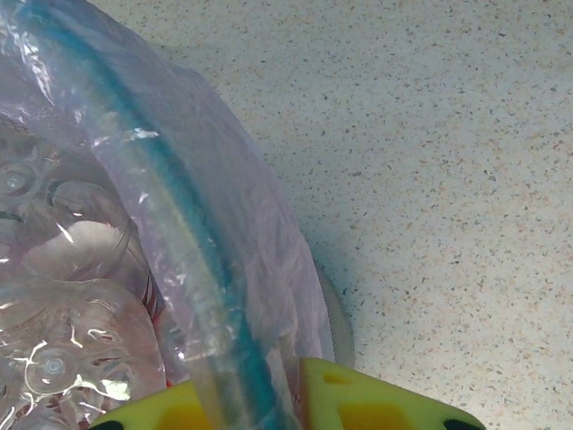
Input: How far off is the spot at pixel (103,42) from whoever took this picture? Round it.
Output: Approximately 7 cm.
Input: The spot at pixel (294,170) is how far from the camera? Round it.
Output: Approximately 35 cm.
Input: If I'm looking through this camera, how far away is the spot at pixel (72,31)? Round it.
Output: Approximately 7 cm.
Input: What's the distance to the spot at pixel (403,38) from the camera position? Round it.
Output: Approximately 35 cm.
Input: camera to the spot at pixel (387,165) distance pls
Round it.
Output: Approximately 33 cm.
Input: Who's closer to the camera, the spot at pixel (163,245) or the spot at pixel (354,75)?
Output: The spot at pixel (163,245).
